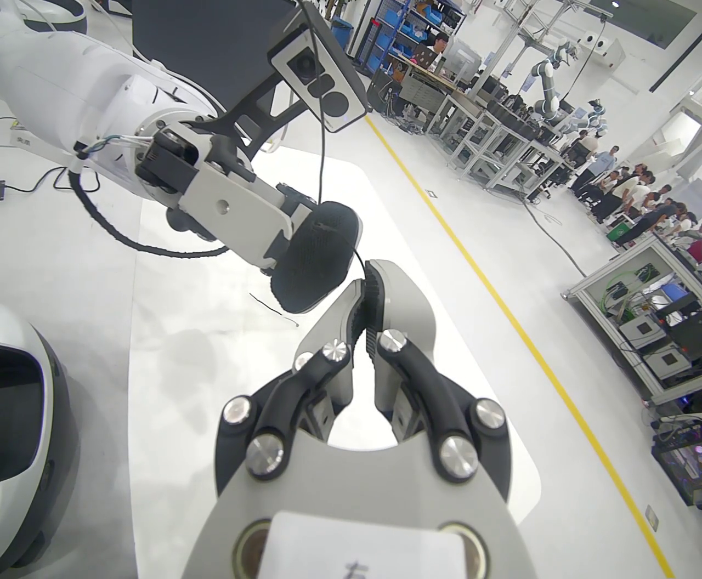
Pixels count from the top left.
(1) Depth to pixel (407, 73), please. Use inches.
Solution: 162.7
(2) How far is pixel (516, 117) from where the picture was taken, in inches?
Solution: 123.7
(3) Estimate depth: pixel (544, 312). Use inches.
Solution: 95.8
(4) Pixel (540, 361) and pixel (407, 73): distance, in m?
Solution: 4.551
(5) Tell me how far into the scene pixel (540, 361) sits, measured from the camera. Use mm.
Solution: 1935
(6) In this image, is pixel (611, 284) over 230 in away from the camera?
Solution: No.
